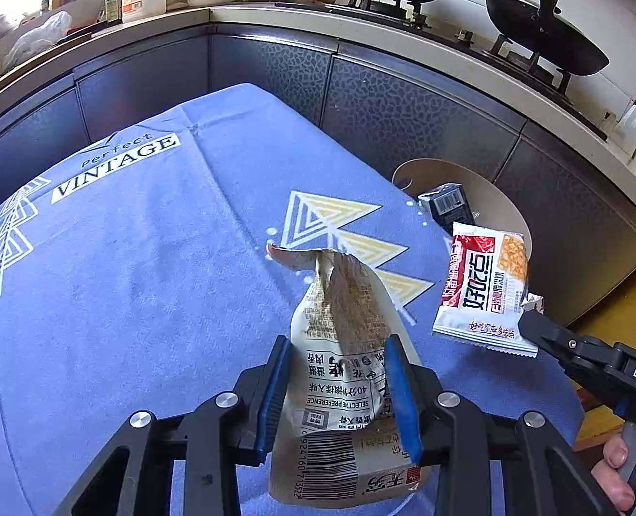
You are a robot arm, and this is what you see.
Prompt: What's the range from the camera to the point at (224, 186)?
A. 25.3 centimetres
B. 45.6 centimetres
C. 14.1 centimetres
Response: A

Prompt: Distance of the point at (426, 457) from the lens?
A. 5.7 centimetres
B. 8.6 centimetres
Response: A

Prompt: Checking: how far is the point at (534, 347) from my camera right now?
A. 3.7 centimetres
B. 14.1 centimetres
C. 7.2 centimetres
Response: B

